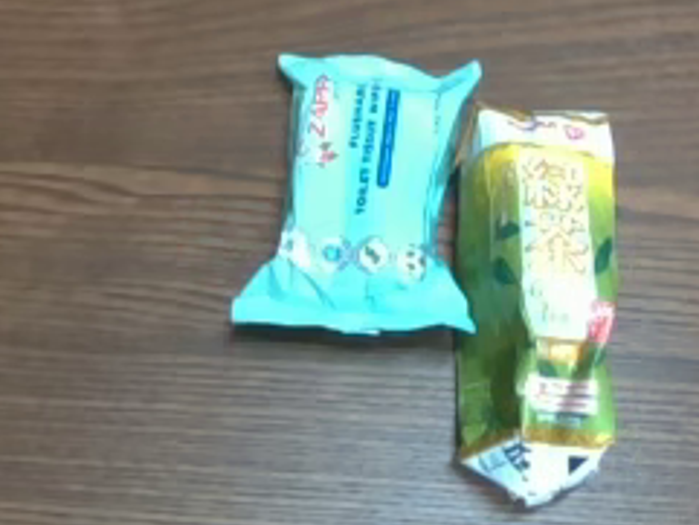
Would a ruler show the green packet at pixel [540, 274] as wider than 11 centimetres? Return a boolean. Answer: false
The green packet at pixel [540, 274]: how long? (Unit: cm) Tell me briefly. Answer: 14.0 centimetres.
